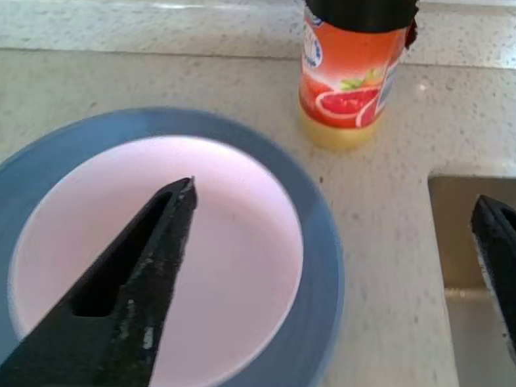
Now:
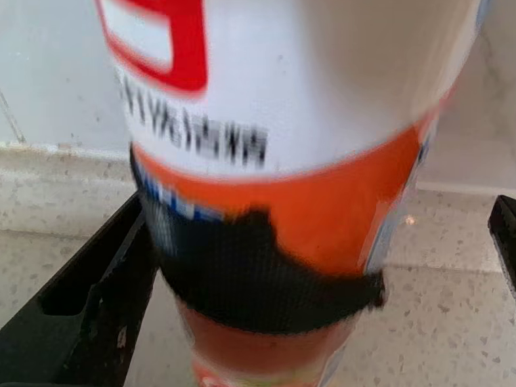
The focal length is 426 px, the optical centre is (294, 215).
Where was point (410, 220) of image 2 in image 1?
[427, 24]
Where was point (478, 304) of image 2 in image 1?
[472, 82]
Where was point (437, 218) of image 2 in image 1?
[446, 24]
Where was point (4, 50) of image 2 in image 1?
out of view
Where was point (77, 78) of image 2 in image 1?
out of view
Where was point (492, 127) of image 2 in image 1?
out of view
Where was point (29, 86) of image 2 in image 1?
out of view
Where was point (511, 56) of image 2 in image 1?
out of view
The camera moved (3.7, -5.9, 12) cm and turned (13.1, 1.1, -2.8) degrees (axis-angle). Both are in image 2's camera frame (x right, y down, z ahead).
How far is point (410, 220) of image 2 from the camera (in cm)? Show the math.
Match in image 1: (427, 24)
Lens distortion: small
With the camera's turn undone = (427, 24) rotated by (-13.1, -1.1, 2.8) degrees = (415, 138)
Disparity in y = 138 - 220 = -82 px
Pixels from centre = 138 - 215 = -77 px
Depth = (focal length * move down - pixels from centre * move ahead) / disparity = (426 * (-5.9) - (-77) * 12) / (-82) = (-2513.4 - (-924)) / (-82) = -1589.4 / (-82) = 19.4 cm
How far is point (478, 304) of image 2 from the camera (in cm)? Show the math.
Match in image 1: (472, 82)
Lens distortion: small
With the camera's turn undone = (472, 82) rotated by (-13.1, -1.1, 2.8) degrees = (459, 192)
Disparity in y = 192 - 304 = -112 px
Pixels from centre = 192 - 215 = -23 px
Depth = (focal length * move down - pixels from centre * move ahead) / disparity = (426 * (-5.9) - (-23) * 12) / (-112) = (-2513.4 - (-276)) / (-112) = -2237.4 / (-112) = 20.0 cm
